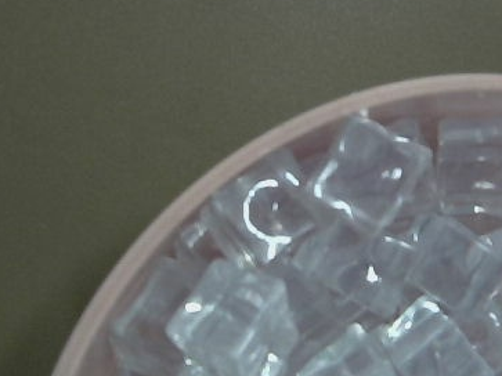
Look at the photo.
1. Considering only horizontal position, should the ice at (371, 172) be moved right or left to be centred in the frame?
left
2. Is the ice at (371, 172) too wide relative to a 0.06 m gripper opening? True or false?
false
